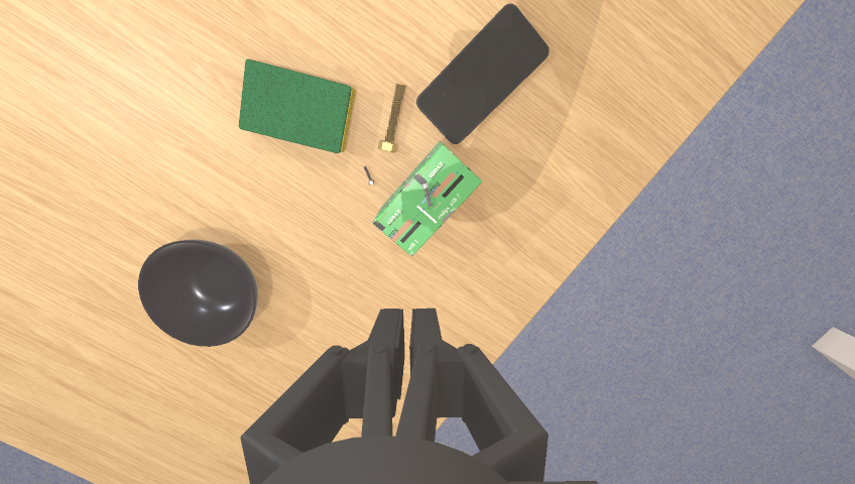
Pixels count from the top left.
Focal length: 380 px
### Shift the hand to face the bolt seen at (426, 194): how much over and up or down in inches?
0.3 inches to the right; 0.9 inches up

### Sideways distance, fingertips to the bowl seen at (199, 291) in inches?
11.1 inches to the left

### How much left-right adjustment before the fingers are lined up with the sponge seen at (295, 107) in inches?
5.1 inches to the left

